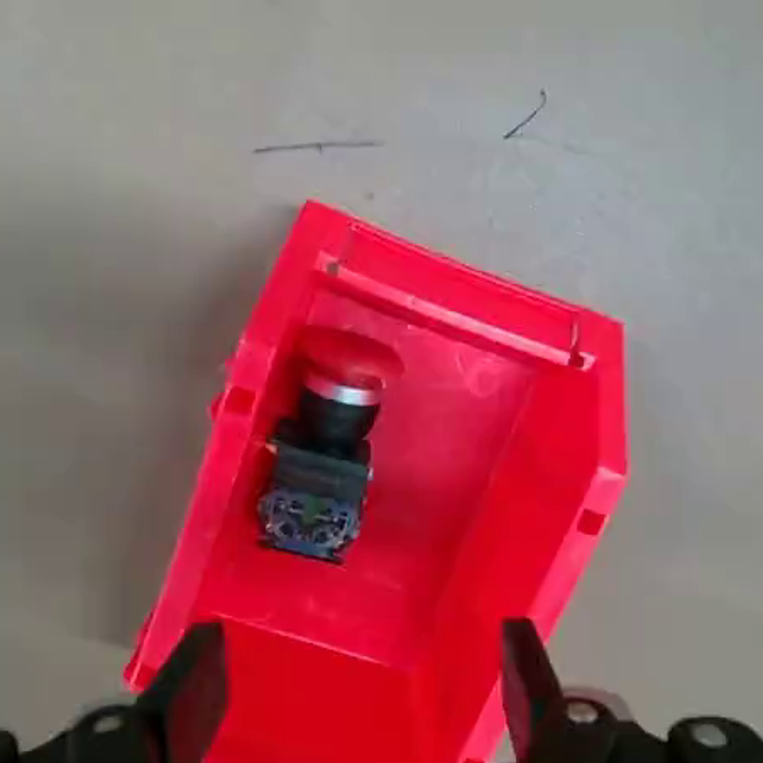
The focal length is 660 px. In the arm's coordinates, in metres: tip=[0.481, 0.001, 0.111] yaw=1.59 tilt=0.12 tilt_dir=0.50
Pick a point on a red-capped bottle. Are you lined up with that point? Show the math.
Red-capped bottle: at (325, 454)
Where the gripper would land: (367, 524)
Offset right in the image: about -0.014 m
Offset up in the image: about 0.025 m
Image right, in the arm's axes = (cos(yaw), sin(yaw)) = (cos(1.59), sin(1.59)) = (-0.019, 1.000)
Image up, in the arm's axes = (-sin(yaw), cos(yaw)) = (-1.000, -0.019)
Move = offset right * image right + offset up * image up = -0.014 * (-0.019, 1.000) + 0.025 * (-1.000, -0.019) = (-0.025, -0.014) m
Goal = tip + move = (0.481, 0.001) + (-0.025, -0.014) = (0.456, -0.013) m
Distance to move = sqrt((-0.025)^2 + (-0.014)^2) = 0.029 m
Lined up (within 0.02 m)? 0.029 >= 0.02, so no
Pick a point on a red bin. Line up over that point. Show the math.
Red bin: at (418, 577)
Where the gripper would land: (367, 524)
Offset right in the image: about 0.019 m
Offset up in the image: about -0.034 m
Image right, in the arm's axes = (cos(yaw), sin(yaw)) = (cos(1.59), sin(1.59)) = (-0.019, 1.000)
Image up, in the arm's axes = (-sin(yaw), cos(yaw)) = (-1.000, -0.019)
Move = offset right * image right + offset up * image up = 0.019 * (-0.019, 1.000) + (-0.034) * (-1.000, -0.019) = (0.034, 0.020) m
Goal = tip + move = (0.481, 0.001) + (0.034, 0.020) = (0.515, 0.021) m
Distance to move = sqrt(0.034^2 + 0.020^2) = 0.039 m
Lined up before moving (within 0.02 m)? 0.039 >= 0.02, so no
